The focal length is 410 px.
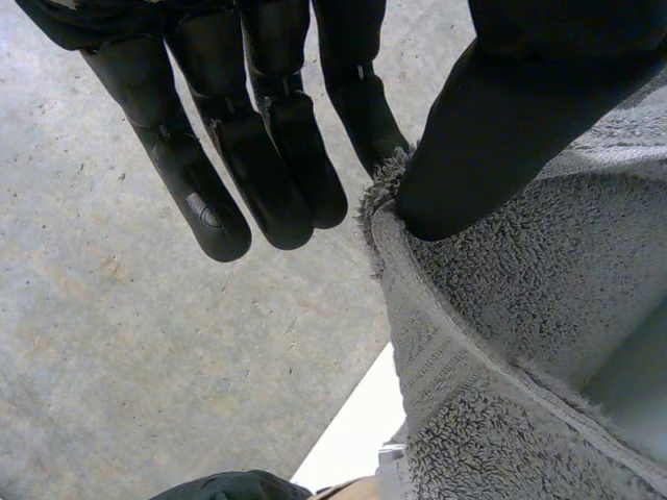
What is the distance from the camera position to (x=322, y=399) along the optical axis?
0.64 m

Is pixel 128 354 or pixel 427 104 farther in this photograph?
pixel 427 104

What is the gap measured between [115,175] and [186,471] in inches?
17.97

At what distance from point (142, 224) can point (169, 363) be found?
214 millimetres

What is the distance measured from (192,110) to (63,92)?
192mm

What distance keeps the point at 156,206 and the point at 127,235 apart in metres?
0.06

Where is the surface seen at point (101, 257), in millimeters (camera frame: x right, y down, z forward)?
(-348, 6, 607)

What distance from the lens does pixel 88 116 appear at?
624 mm

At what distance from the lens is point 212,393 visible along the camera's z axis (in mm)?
614

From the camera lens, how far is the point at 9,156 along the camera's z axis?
598 millimetres

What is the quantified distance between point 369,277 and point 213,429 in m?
0.34

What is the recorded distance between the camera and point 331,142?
691 millimetres

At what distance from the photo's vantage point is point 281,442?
2.051ft

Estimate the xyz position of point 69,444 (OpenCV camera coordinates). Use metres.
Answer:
(-0.375, 0.270, 0.574)

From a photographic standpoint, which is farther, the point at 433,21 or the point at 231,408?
the point at 433,21

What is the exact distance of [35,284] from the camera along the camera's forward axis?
0.59m

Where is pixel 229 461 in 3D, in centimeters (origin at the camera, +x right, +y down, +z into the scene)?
(-15.7, 31.3, 60.9)

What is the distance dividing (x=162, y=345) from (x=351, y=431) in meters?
0.30

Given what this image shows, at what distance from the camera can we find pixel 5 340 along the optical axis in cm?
57.3

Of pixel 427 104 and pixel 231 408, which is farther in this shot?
pixel 427 104

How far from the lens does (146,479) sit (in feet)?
1.92
